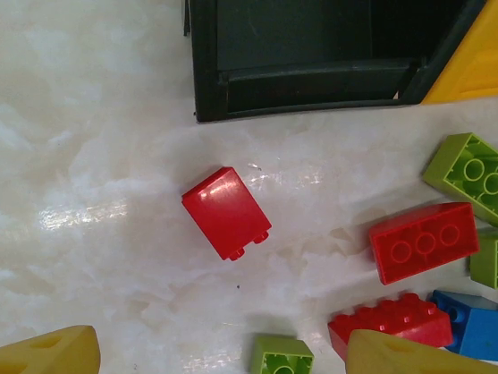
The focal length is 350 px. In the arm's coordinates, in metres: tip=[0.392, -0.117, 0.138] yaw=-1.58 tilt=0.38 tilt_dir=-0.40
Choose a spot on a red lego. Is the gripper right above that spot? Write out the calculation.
Red lego: pixel (226, 213)
Where the gripper would land: (192, 253)
Error right in the image ≈ 0.016 m
Error up in the image ≈ 0.027 m
Image right, in the arm's axes = (cos(yaw), sin(yaw)) = (cos(-1.58), sin(-1.58)) = (-0.009, -1.000)
Image up, in the arm's axes = (-sin(yaw), cos(yaw)) = (1.000, -0.009)
Move = error right × image right + error up × image up = 0.016 × (-0.009, -1.000) + 0.027 × (1.000, -0.009) = (0.027, -0.016) m
New position = tip + move = (0.392, -0.117) + (0.027, -0.016) = (0.419, -0.133) m
Distance to move = √(0.027² + (-0.016)²) = 0.031 m
Lined up (within 0.02 m)? 0.031 ≥ 0.02, so no
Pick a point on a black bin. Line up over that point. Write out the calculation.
Black bin: pixel (315, 54)
Where the gripper would land: (192, 253)
Error right in the image ≈ 0.071 m
Error up in the image ≈ 0.117 m
Image right, in the arm's axes = (cos(yaw), sin(yaw)) = (cos(-1.58), sin(-1.58)) = (-0.009, -1.000)
Image up, in the arm's axes = (-sin(yaw), cos(yaw)) = (1.000, -0.009)
Move = error right × image right + error up × image up = 0.071 × (-0.009, -1.000) + 0.117 × (1.000, -0.009) = (0.116, -0.072) m
New position = tip + move = (0.392, -0.117) + (0.116, -0.072) = (0.508, -0.189) m
Distance to move = √(0.116² + (-0.072)²) = 0.137 m
Lined up before the move (within 0.02 m)? 0.137 ≥ 0.02, so no
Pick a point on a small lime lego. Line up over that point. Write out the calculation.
Small lime lego: pixel (281, 368)
Where the gripper would land: (192, 253)
Error right in the image ≈ 0.054 m
Error up in the image ≈ -0.072 m
Image right, in the arm's axes = (cos(yaw), sin(yaw)) = (cos(-1.58), sin(-1.58)) = (-0.009, -1.000)
Image up, in the arm's axes = (-sin(yaw), cos(yaw)) = (1.000, -0.009)
Move = error right × image right + error up × image up = 0.054 × (-0.009, -1.000) + (-0.072) × (1.000, -0.009) = (-0.072, -0.053) m
New position = tip + move = (0.392, -0.117) + (-0.072, -0.053) = (0.320, -0.170) m
Distance to move = √((-0.072)² + (-0.053)²) = 0.089 m
Lined up before the move (within 0.02 m)? 0.089 ≥ 0.02, so no
